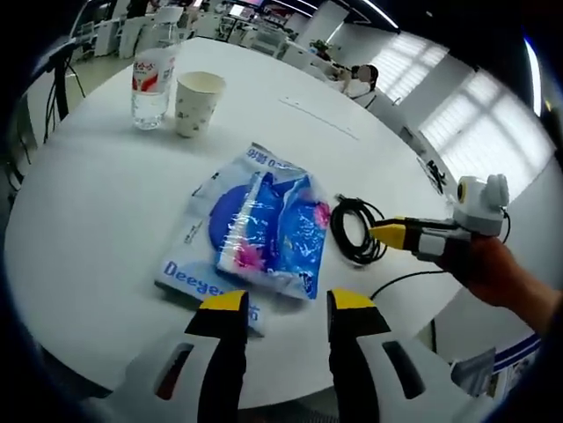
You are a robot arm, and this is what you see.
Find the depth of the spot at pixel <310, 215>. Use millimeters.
233 millimeters

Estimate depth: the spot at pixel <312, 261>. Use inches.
8.0 inches

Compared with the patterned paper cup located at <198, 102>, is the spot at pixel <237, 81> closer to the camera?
no

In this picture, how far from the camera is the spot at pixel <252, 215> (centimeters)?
18.1 centimeters

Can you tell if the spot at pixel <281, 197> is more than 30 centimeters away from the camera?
no

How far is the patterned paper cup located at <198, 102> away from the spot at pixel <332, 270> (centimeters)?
27.1 centimeters

